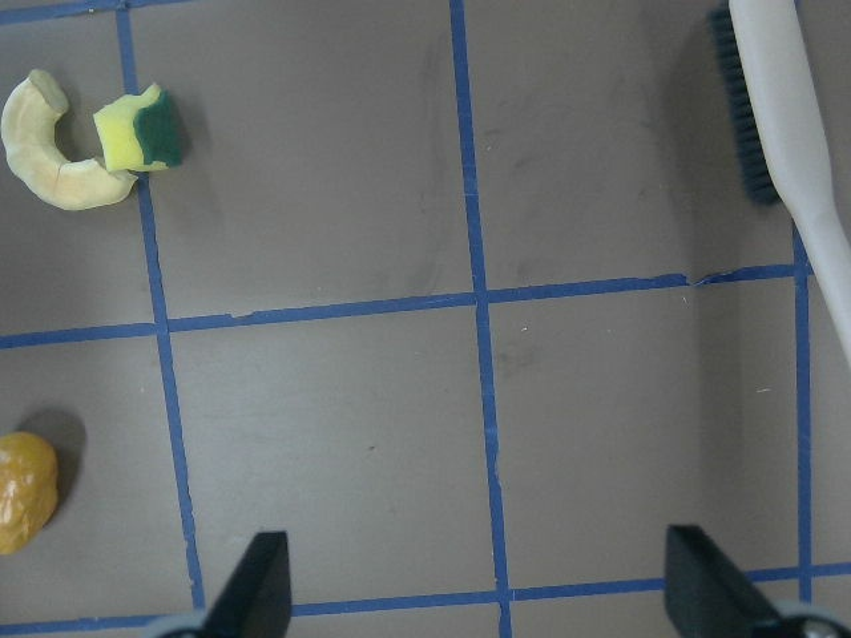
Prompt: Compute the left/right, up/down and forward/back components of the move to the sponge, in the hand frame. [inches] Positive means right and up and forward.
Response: (-8.1, 6.2, 10.3)

